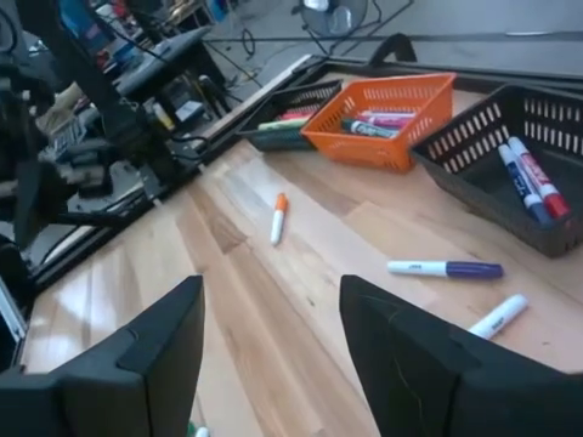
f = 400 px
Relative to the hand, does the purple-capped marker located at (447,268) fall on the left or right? Right
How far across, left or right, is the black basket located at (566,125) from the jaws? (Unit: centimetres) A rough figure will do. Right 26 cm
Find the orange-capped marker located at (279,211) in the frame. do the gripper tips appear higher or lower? Lower
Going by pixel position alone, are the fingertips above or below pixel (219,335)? Above
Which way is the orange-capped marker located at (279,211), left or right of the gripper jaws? Right
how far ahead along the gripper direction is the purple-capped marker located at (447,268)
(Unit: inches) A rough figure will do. 7 in
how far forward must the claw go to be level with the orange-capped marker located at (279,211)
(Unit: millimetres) 368 mm
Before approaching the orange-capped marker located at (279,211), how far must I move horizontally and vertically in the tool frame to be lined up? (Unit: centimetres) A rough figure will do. Right 5 cm and down 11 cm
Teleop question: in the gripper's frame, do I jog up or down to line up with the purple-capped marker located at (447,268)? Down
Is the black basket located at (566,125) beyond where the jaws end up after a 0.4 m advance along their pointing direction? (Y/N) N
